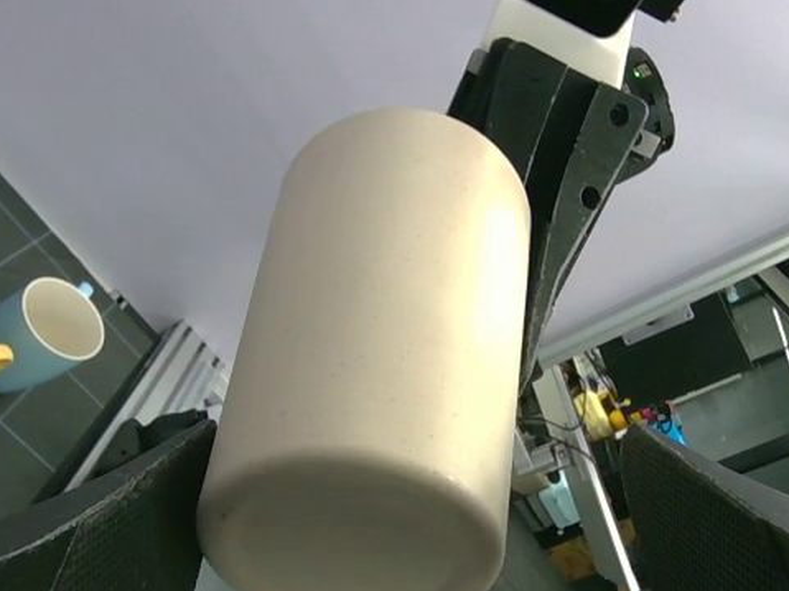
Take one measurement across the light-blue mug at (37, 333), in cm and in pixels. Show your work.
Actual size ≈ 8.1 cm
Edge pixels: (23, 290), (52, 378)
Apparent size = √((52 - 23)² + (378 - 290)²) = 93 px
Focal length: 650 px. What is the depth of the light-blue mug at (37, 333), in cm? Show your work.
Depth = focal length · actual size / apparent size = 650 · 8.1 / 93 = 56.6 cm
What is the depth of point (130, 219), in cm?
81.7
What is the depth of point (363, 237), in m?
0.13
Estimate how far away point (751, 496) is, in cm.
9.4
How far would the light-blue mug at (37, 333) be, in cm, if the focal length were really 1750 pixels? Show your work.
Depth = focal length · actual size / apparent size = 1750 · 8.1 / 93 = 152.4 cm
